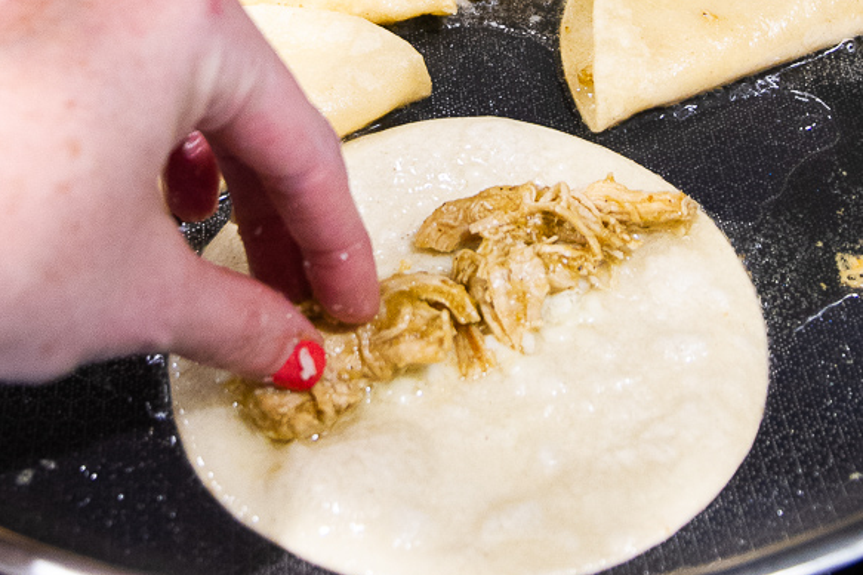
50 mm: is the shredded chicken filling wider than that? nope
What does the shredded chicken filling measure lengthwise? ~120 mm
